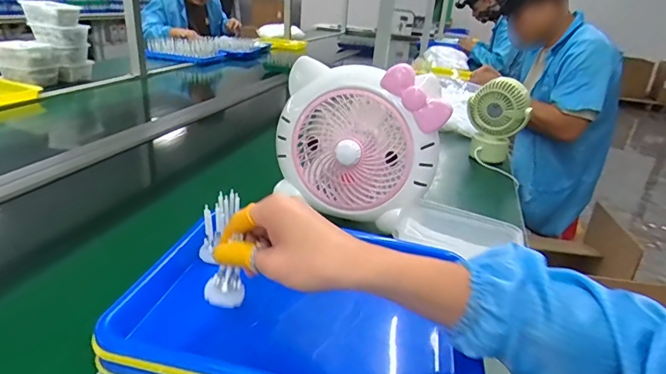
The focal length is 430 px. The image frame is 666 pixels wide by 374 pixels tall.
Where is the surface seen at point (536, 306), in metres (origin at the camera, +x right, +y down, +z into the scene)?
(0.155, 0.091, 0.331)

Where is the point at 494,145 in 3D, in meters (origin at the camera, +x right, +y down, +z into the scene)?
(0.339, -0.087, 0.912)

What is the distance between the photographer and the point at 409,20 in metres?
2.025

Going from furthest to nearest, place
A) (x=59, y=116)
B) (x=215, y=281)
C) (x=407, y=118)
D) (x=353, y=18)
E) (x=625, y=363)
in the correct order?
(x=353, y=18), (x=59, y=116), (x=407, y=118), (x=215, y=281), (x=625, y=363)

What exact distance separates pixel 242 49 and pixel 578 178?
4.353 ft

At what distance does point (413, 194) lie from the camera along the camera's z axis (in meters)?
0.622

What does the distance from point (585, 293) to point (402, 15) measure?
75.26 inches

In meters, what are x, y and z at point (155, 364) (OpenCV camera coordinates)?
(-0.140, 0.140, 0.342)

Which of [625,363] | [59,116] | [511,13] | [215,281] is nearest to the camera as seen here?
[625,363]

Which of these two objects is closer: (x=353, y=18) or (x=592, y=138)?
(x=592, y=138)

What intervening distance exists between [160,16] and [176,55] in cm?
39.4

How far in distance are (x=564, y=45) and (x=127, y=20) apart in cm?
122.6

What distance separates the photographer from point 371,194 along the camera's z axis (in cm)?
64.6

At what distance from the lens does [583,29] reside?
35.45 inches

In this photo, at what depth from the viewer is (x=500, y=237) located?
0.598 m

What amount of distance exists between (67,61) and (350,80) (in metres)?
1.056

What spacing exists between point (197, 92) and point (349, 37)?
816 millimetres

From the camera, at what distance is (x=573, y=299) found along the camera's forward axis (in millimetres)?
336

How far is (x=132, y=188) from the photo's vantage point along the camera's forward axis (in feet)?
5.485

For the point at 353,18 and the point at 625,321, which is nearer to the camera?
the point at 625,321

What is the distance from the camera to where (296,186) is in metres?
0.680

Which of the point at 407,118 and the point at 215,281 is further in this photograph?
the point at 407,118

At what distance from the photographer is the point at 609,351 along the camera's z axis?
12.24 inches
